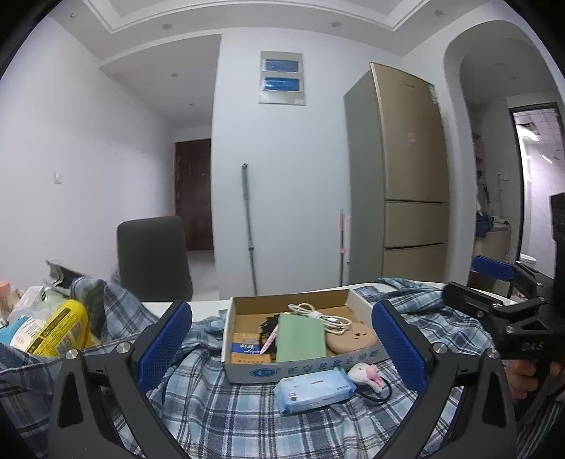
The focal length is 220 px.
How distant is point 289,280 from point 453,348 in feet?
4.318

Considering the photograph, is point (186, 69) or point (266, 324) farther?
point (186, 69)

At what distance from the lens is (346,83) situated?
4.355 feet

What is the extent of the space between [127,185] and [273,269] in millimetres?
2095

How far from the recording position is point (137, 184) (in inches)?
92.51

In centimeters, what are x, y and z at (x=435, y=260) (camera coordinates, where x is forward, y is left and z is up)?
(111.0, -95.9, -13.5)

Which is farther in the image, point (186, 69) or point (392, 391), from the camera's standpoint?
point (186, 69)

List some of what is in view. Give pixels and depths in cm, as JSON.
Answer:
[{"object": "cardboard box", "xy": [300, 369], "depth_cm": 23.0}, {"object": "plaid shirt", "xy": [218, 420], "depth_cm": 16.6}]

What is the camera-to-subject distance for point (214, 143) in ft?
4.296

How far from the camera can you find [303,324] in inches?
12.18

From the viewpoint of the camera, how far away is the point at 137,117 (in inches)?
81.53

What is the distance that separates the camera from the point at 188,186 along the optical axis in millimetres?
3723

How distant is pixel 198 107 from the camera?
2.761 metres

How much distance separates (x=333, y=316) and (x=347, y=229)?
1245mm

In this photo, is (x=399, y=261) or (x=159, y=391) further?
(x=399, y=261)

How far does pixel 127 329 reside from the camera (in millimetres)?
218

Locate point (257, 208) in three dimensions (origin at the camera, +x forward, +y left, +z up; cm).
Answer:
(141.9, 16.2, 20.1)

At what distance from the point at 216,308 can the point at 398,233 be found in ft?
3.213
